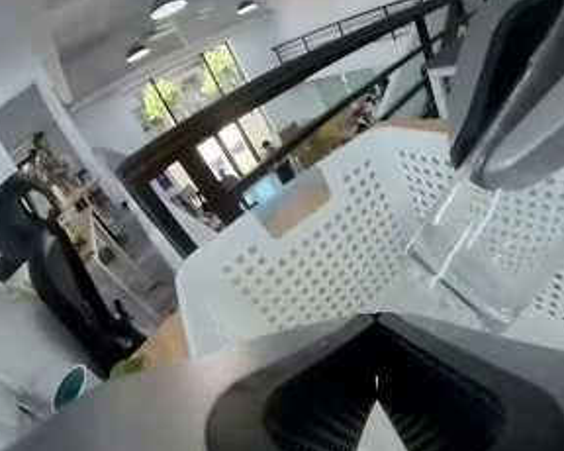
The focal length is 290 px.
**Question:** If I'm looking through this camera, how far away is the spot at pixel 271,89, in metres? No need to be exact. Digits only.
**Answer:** 0.87

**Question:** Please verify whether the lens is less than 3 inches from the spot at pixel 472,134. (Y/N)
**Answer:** N.

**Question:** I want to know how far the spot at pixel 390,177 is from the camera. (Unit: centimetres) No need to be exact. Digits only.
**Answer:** 32

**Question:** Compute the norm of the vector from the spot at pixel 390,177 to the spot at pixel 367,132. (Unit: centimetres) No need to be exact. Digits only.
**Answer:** 6

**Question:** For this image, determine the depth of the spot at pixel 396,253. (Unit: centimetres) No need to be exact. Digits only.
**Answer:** 37

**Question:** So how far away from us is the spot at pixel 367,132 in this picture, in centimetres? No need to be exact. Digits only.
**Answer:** 30

